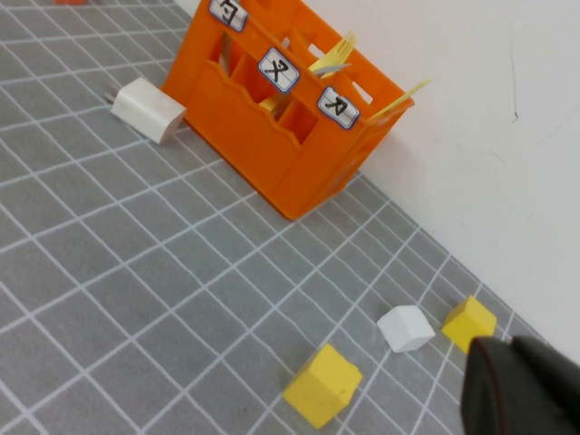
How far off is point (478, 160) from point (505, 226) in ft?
0.260

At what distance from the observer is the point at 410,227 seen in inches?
25.33

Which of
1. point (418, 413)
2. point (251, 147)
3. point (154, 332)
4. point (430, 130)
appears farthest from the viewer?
point (430, 130)

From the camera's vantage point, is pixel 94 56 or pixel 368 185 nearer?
pixel 94 56

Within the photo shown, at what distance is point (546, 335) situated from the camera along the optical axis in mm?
633

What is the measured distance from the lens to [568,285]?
605mm

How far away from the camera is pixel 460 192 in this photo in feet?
2.067

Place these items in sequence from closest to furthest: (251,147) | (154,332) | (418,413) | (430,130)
(154,332) < (418,413) < (251,147) < (430,130)

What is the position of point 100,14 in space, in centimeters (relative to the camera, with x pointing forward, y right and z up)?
(59.4, -20.1, 23.1)

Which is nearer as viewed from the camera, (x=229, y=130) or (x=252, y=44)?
(x=252, y=44)

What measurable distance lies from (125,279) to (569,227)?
0.464 metres

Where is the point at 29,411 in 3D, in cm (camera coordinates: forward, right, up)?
(28.7, -13.4, -9.4)

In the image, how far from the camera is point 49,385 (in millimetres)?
301

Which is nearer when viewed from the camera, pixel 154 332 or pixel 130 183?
pixel 154 332

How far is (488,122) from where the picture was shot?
1.961ft

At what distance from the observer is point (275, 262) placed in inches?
18.58

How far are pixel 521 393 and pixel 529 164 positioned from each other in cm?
55.3

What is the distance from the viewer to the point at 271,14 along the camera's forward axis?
529 mm

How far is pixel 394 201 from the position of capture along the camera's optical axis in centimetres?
66.8

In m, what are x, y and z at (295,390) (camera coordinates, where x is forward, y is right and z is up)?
(0.370, 0.005, -0.107)

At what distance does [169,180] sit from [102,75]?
0.137m

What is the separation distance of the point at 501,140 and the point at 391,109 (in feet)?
0.558

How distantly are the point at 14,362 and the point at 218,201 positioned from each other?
0.228 m
